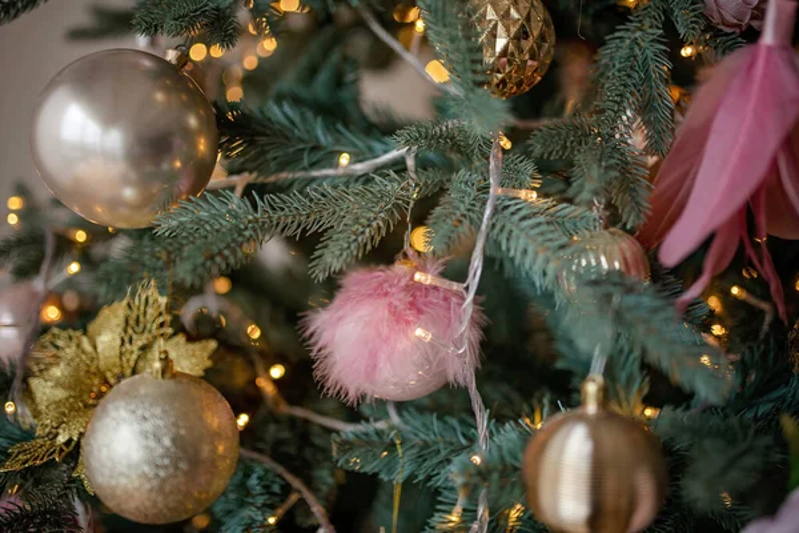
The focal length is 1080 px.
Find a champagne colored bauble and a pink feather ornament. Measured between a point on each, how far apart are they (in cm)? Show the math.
Champagne colored bauble: pixel (123, 137), depth: about 55.0 cm
Pink feather ornament: pixel (392, 336), depth: about 55.9 cm
Offset in the image plane: about 17.0 cm
Depth offset = 55.9 - 55.0 = 0.9 cm
Distance = sqrt(offset in the image plane^2 + depth offset^2) = sqrt(17.0^2 + 0.9^2) = 17.0 cm
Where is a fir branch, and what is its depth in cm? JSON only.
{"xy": [286, 216], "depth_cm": 54.1}
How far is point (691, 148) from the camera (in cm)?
50.1
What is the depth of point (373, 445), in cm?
60.1
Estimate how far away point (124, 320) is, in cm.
63.6
